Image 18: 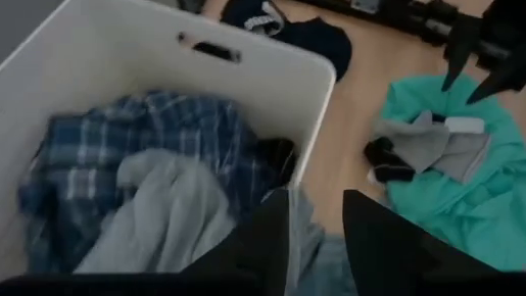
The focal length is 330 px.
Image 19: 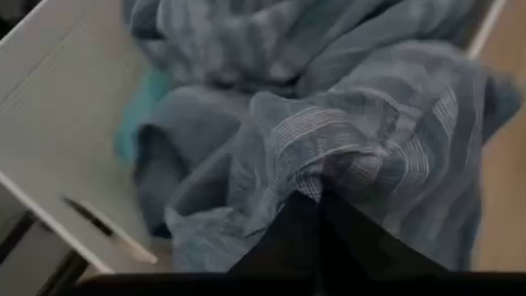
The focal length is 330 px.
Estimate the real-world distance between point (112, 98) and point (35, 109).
It's about 6.9 cm.
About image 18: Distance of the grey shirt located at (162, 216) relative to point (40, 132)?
Just about 17.7 cm.
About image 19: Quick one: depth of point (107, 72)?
I'd estimate 31.2 cm.
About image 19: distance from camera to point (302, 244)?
Roughly 6.8 cm.
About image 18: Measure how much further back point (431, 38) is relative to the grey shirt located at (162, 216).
I'd say 30.1 cm.
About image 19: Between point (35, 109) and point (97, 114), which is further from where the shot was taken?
Point (97, 114) is further.
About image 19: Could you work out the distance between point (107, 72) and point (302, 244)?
Estimated: 30.0 cm.
